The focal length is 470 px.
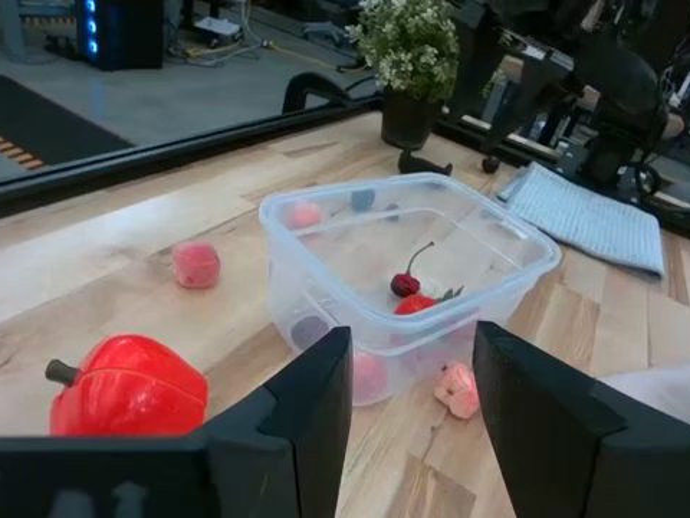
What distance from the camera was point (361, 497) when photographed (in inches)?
8.65

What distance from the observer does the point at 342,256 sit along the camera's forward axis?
0.330 meters

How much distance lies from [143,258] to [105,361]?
0.477ft

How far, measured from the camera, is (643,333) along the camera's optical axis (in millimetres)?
393

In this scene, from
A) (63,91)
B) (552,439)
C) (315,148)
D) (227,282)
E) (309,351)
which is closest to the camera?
(552,439)

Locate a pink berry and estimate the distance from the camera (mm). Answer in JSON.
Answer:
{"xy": [196, 265], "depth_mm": 308}

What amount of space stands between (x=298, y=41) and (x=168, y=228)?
5231 mm

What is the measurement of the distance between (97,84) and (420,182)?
3.137 meters

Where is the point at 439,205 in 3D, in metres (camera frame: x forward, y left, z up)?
(0.354, -0.072, 0.041)

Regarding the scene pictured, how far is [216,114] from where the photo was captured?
9.512 feet

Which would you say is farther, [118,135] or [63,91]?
[63,91]

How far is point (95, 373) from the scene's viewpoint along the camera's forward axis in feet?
0.627

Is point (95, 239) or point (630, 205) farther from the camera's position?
point (630, 205)

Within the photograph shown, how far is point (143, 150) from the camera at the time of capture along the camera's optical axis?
0.428 metres

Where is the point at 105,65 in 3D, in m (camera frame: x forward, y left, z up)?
(3.092, 1.552, 1.257)

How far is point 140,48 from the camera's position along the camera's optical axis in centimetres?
318.4

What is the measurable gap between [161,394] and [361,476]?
104 millimetres

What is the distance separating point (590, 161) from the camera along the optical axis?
2.132 feet
